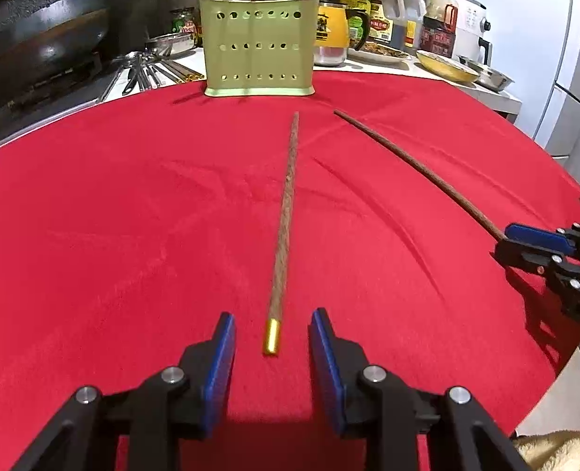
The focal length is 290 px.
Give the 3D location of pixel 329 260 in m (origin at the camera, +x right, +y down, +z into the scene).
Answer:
(0.022, 0.014, 0.162)

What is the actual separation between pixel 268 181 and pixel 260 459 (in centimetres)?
17.5

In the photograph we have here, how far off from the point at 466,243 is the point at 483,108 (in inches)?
17.21

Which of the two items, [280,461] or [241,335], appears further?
[241,335]

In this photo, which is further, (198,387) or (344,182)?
(344,182)

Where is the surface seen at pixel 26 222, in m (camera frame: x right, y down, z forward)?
(-0.219, -0.015, 0.166)

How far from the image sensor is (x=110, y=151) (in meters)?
0.235

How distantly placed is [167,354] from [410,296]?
0.422 ft

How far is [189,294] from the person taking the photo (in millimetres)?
140

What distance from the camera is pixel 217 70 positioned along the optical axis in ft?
1.014

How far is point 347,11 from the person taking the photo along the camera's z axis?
0.406 metres

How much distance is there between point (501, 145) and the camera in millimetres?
324

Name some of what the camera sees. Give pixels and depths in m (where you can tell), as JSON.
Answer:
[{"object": "green perforated holder", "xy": [259, 50], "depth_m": 0.294}, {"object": "red cloth", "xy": [85, 217], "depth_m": 0.174}, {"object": "wok", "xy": [52, 38]}]

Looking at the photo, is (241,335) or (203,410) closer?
(203,410)

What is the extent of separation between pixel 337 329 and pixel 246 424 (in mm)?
61

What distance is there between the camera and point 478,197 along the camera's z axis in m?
0.221

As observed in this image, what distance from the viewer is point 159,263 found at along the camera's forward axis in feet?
0.499

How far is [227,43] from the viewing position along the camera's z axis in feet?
0.930
